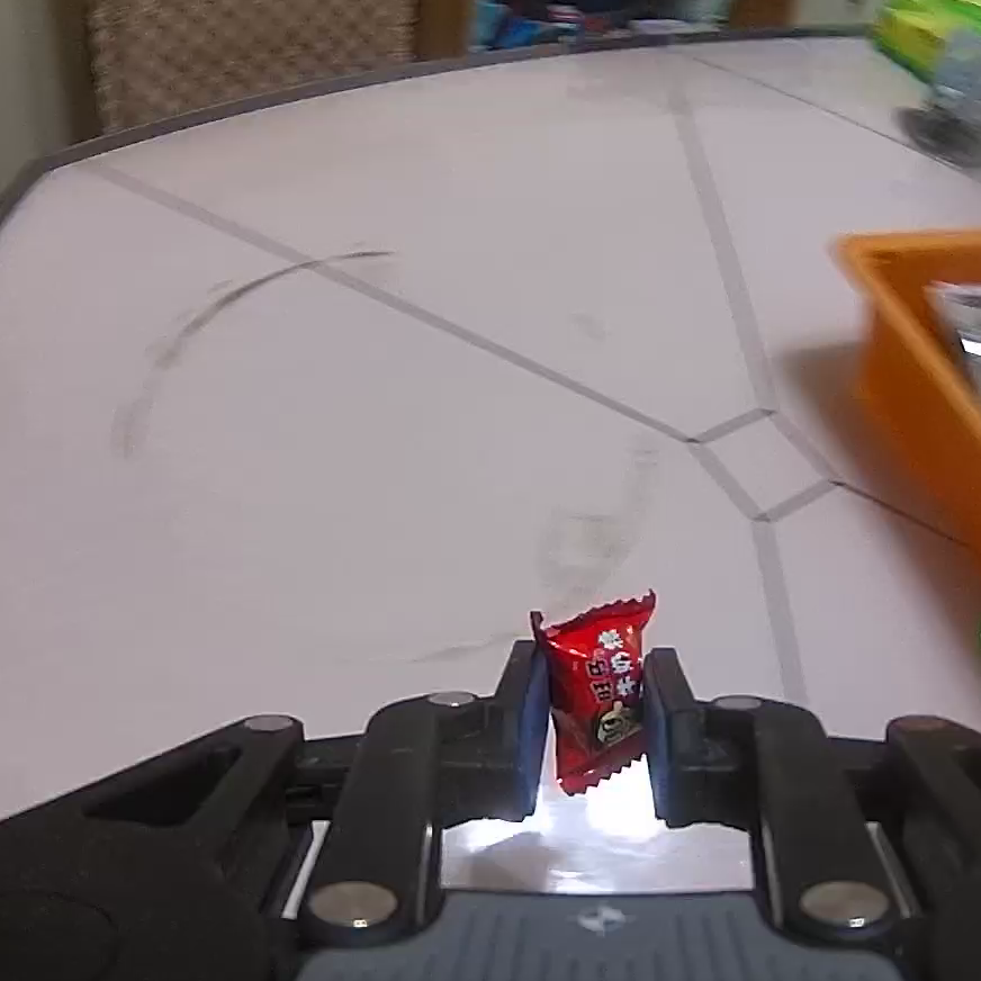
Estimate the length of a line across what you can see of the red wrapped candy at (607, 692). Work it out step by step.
Real size ≈ 3.0 cm
Endpoints: (593, 607), (620, 768)
Size in pixels = √((620 - 593)² + (768 - 607)²) = 163 px
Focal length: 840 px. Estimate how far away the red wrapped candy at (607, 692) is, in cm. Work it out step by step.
Depth = focal length · real size / size in pixels = 840 · 3.0 / 163 = 15.5 cm
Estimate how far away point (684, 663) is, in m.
0.28
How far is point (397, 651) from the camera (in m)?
0.27
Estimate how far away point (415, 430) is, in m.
0.33
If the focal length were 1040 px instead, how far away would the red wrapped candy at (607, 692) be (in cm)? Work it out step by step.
Depth = focal length · real size / size in pixels = 1040 · 3.0 / 163 = 19.1 cm
